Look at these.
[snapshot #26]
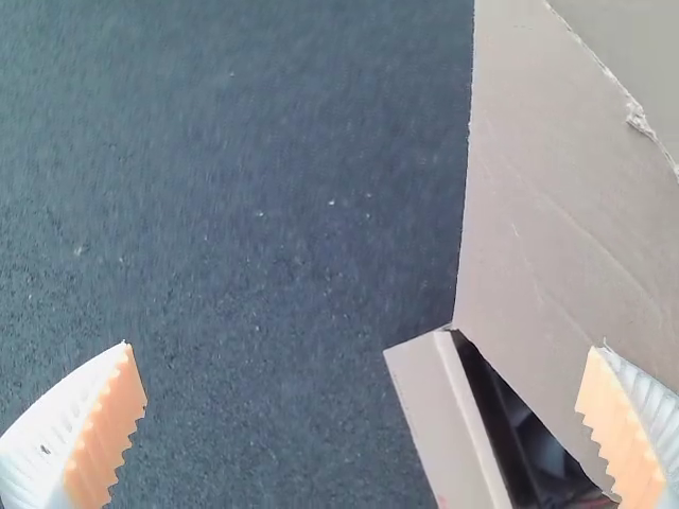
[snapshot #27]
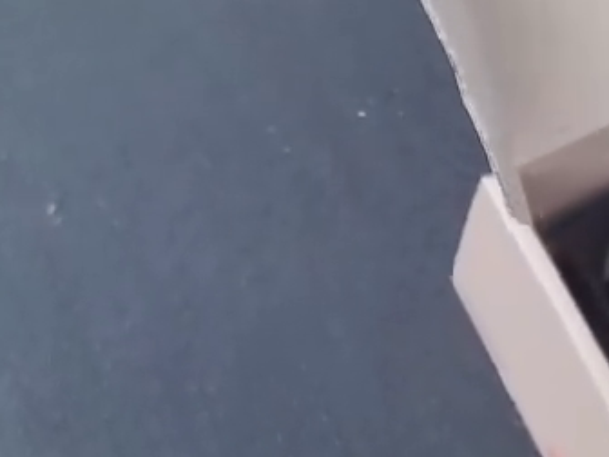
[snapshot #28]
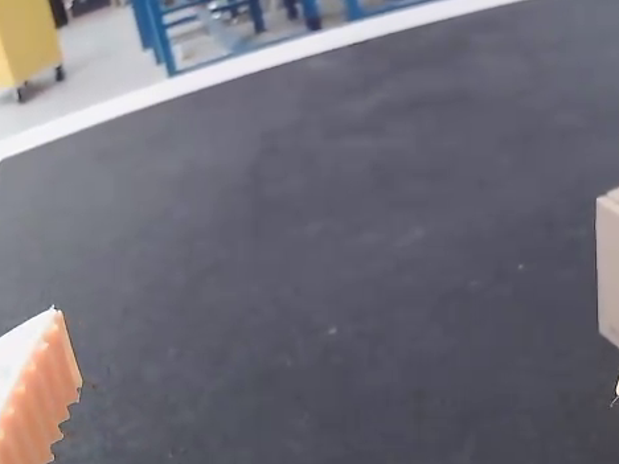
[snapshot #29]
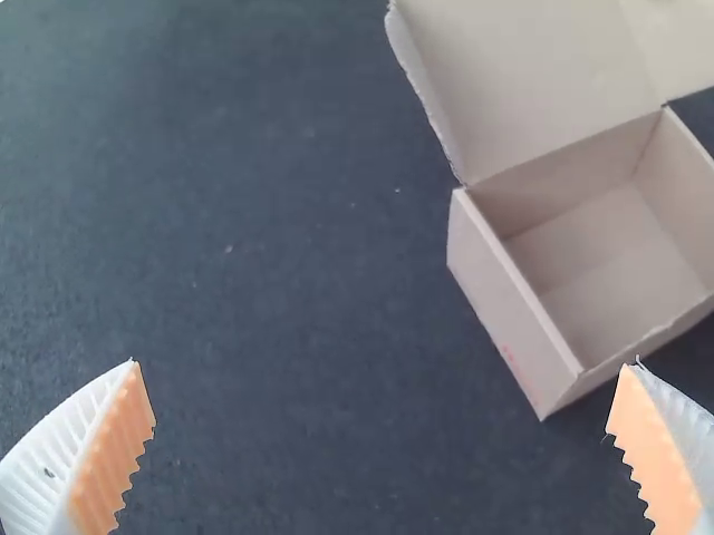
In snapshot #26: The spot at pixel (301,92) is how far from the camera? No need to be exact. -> approx. 296 mm
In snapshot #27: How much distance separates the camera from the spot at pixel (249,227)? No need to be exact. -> approx. 380 mm
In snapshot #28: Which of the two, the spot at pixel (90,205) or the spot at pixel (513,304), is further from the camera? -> the spot at pixel (90,205)
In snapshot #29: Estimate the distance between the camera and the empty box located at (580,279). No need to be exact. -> approx. 408 mm
